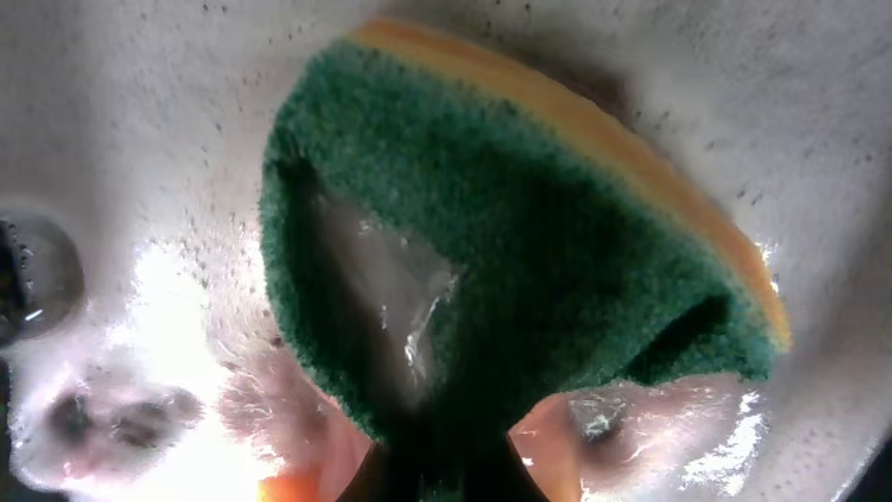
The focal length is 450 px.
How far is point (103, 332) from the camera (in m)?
0.097
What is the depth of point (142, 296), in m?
0.093
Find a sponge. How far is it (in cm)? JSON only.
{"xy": [530, 265], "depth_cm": 7.1}
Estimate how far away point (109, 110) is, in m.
0.078
